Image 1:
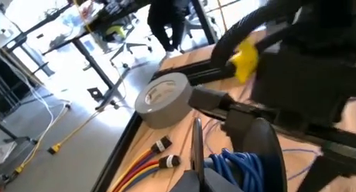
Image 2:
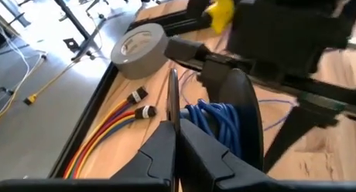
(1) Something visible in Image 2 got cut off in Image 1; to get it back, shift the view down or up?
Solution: Down
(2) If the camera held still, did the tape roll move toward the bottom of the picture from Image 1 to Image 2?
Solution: No
